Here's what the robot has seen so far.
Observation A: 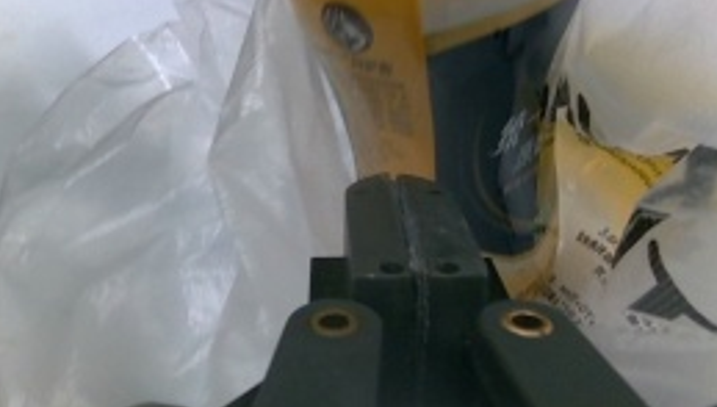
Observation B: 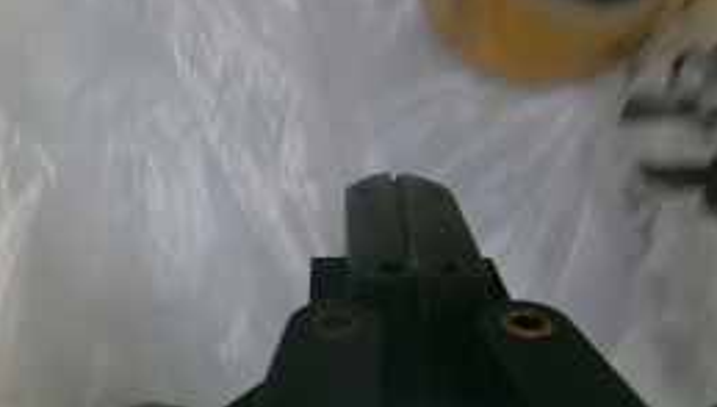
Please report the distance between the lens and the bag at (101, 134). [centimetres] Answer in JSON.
{"answer_cm": 16.8}

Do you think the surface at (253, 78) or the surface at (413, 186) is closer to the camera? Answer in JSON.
{"answer": "surface at (413, 186)"}

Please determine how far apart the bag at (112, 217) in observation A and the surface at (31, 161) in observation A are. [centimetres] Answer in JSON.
{"answer_cm": 6.4}

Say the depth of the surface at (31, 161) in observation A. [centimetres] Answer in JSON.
{"answer_cm": 26.8}

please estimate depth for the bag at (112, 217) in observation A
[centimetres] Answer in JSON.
{"answer_cm": 23.8}

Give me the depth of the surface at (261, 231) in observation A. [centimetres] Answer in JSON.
{"answer_cm": 21.8}

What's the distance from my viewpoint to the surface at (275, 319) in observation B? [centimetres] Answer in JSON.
{"answer_cm": 14.0}

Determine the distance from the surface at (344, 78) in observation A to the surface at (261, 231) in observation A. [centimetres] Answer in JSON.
{"answer_cm": 11.2}

